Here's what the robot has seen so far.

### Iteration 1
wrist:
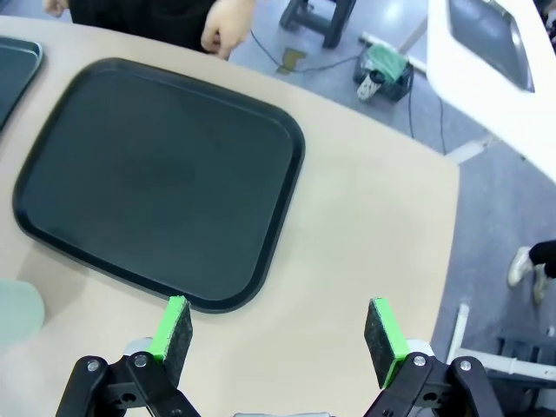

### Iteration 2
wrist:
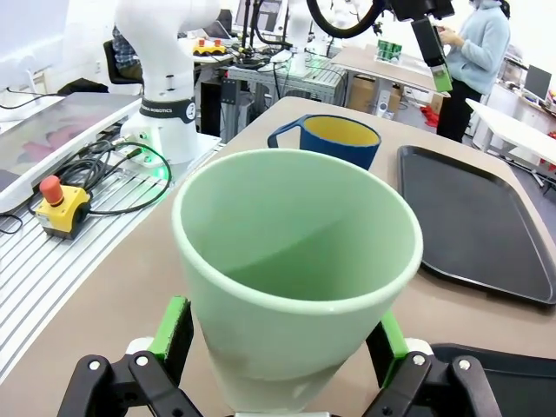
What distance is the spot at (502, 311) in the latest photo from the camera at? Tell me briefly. Maybe 27.8 centimetres.
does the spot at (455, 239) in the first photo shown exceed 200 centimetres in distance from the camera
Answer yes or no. no
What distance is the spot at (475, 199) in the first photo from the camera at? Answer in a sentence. I'd estimate 153.7 centimetres.
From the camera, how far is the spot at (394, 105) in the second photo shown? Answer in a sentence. Its depth is about 294.9 centimetres.
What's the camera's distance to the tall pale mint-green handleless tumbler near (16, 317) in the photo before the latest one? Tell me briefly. Approximately 22.5 centimetres.
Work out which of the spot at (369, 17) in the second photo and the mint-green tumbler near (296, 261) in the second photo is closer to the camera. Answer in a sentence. The mint-green tumbler near (296, 261) in the second photo is closer to the camera.
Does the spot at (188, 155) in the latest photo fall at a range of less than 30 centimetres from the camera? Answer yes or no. no
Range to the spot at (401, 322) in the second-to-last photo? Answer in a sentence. It's 38.8 centimetres away.
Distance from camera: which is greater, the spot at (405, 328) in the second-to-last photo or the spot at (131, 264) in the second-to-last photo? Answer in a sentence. The spot at (405, 328) in the second-to-last photo is further.
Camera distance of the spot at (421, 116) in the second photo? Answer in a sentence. Its depth is about 364.5 centimetres.
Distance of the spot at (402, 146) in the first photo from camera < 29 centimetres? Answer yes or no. no
